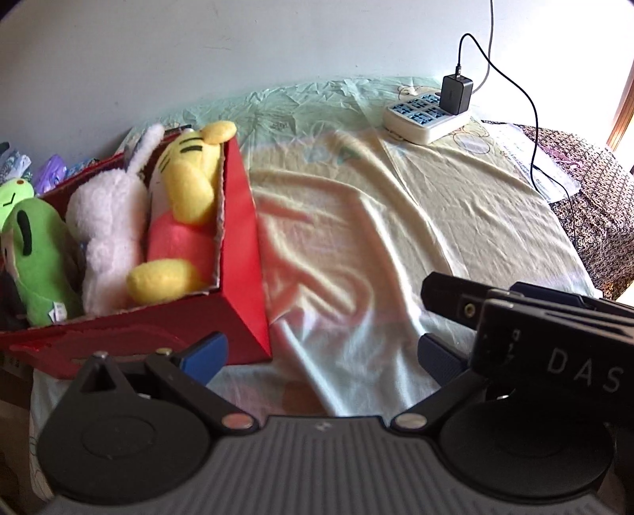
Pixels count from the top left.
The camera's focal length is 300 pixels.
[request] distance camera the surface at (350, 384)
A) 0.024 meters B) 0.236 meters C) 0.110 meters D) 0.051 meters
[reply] B
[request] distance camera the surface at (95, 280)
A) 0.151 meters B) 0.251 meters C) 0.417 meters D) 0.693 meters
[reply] A
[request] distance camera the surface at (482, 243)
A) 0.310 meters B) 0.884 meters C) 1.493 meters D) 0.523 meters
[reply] A
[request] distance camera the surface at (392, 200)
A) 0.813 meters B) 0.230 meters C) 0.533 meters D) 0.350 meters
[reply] D
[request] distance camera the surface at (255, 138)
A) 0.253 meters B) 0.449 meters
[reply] B
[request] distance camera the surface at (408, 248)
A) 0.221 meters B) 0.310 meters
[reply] B
